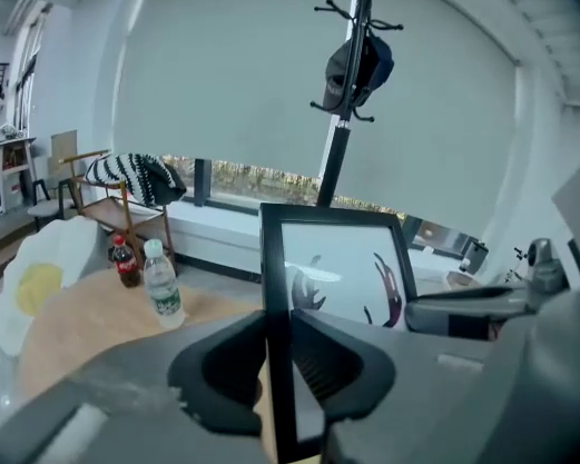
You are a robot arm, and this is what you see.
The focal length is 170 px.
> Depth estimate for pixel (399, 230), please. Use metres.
0.157 m.
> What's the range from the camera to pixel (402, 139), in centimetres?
88.3 cm.
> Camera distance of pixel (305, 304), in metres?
0.118 m.
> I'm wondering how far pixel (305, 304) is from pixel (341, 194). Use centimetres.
103.3 cm.
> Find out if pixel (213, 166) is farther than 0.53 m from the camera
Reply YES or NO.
YES.
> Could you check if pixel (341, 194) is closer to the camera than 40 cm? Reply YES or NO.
NO.
